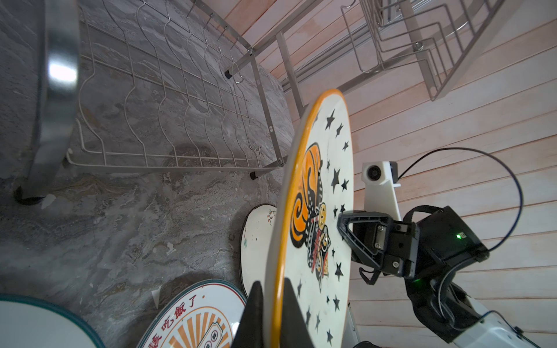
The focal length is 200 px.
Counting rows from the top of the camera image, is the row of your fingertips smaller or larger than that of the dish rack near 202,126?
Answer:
larger
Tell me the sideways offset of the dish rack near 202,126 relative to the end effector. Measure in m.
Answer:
left by 0.123 m
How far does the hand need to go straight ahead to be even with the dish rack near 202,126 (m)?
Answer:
approximately 0.273 m
